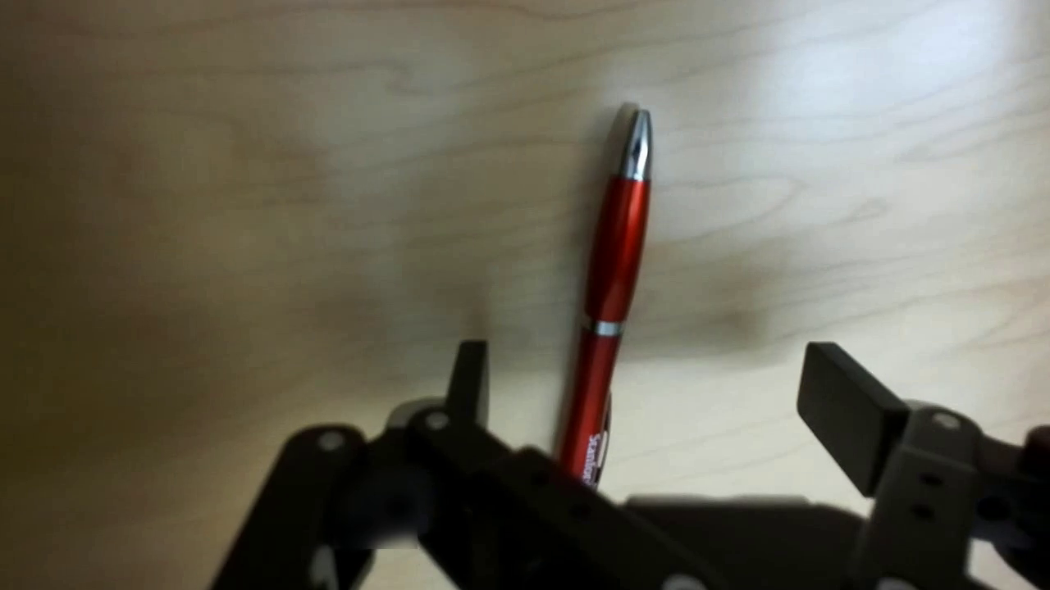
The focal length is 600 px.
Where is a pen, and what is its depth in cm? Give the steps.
Position in the image: (616, 245)
Opposite edges: (585, 291), (632, 299)
Apparent size = √((632 - 585)² + (299 - 291)²) = 48 px
Actual size ≈ 1.3 cm
Depth = focal length × actual size / apparent size = 600 × 1.3 / 48 = 16.2 cm
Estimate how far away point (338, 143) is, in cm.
14.4
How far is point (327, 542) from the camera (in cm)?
8.7
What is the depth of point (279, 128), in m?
0.142
